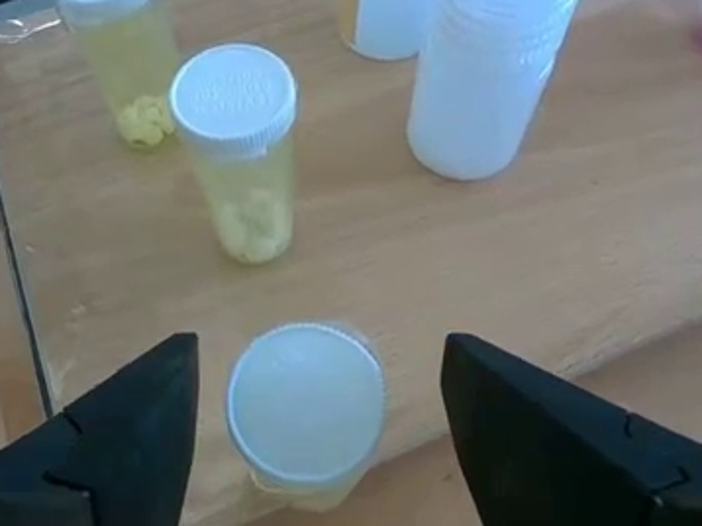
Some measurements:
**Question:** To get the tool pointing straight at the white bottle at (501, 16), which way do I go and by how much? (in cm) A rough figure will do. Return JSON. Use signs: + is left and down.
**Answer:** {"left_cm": -4, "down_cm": -6}

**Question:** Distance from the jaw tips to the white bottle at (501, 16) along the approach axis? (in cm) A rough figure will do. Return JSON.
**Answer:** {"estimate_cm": 6}

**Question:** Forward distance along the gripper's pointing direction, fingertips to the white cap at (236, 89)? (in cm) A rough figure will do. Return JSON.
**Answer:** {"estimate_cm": 4}

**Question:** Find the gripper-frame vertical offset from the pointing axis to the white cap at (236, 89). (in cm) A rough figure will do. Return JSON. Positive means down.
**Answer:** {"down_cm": -4}

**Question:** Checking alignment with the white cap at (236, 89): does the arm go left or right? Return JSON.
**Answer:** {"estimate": "left"}

